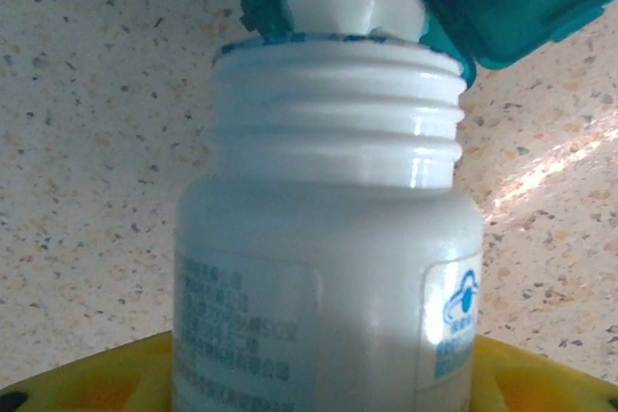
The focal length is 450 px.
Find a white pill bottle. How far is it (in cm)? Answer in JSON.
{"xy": [327, 266], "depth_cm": 4.6}
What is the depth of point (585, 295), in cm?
11.6
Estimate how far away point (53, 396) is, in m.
0.064
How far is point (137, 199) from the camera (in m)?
0.134
